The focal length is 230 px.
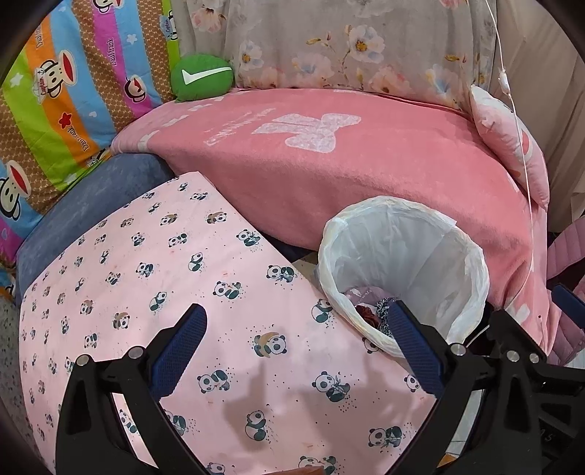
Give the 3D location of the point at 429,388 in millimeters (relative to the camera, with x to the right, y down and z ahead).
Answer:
(50, 56, 60)

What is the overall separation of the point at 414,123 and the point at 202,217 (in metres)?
0.606

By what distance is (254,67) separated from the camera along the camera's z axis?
0.854 meters

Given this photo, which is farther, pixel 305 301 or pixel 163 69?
pixel 163 69

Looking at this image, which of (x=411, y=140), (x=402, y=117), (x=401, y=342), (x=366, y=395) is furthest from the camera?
(x=402, y=117)

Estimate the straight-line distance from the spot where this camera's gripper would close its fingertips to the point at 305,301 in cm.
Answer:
12.1

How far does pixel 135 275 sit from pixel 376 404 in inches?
14.00

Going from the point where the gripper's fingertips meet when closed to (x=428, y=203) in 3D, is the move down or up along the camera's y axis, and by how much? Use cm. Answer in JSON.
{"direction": "up", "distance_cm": 9.4}

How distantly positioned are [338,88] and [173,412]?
112.5 cm

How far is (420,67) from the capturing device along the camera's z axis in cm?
56.8

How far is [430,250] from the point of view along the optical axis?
344 mm

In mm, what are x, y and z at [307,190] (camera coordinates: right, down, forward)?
(18, -94, 423)

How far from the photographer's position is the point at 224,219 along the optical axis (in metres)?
0.348

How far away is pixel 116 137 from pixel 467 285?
1.256m

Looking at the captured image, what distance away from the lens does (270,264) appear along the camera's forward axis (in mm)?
283

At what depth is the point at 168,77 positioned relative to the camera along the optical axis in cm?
80.1

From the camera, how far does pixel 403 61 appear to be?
1.914 feet

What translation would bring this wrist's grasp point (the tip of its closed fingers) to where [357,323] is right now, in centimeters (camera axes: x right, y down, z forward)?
(6.0, 4.9, 7.9)

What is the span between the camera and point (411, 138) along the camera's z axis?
45.6 cm

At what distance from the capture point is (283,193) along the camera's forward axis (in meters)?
0.455

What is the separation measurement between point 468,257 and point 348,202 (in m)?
0.231

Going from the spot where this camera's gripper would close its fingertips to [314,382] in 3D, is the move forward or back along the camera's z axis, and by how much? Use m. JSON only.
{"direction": "forward", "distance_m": 0.055}

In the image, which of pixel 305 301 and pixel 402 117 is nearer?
pixel 305 301

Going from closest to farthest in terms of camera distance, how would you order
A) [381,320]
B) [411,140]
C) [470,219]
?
1. [470,219]
2. [381,320]
3. [411,140]

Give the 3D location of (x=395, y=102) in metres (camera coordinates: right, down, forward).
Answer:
(0.369, -0.522, 0.680)

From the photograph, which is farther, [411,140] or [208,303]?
[411,140]

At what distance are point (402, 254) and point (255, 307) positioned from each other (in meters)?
0.290
